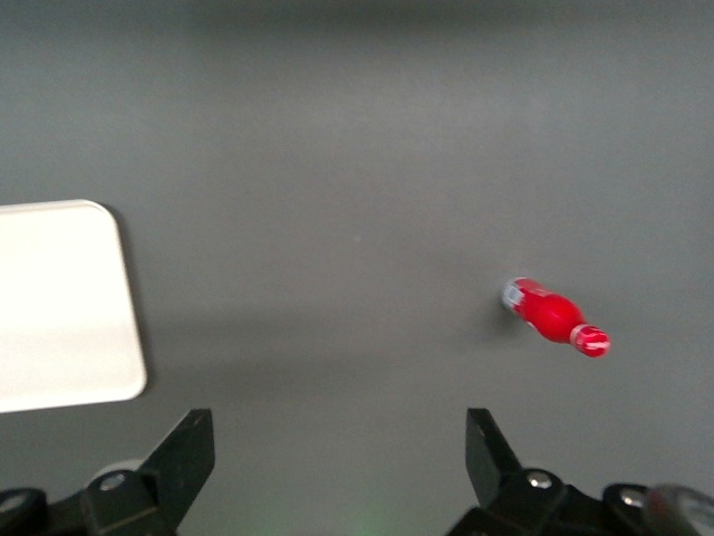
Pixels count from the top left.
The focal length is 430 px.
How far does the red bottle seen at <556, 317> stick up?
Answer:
0.192 meters.
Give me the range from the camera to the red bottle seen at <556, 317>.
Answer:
0.450 meters.
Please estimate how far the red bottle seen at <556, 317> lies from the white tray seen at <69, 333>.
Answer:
0.598 meters.
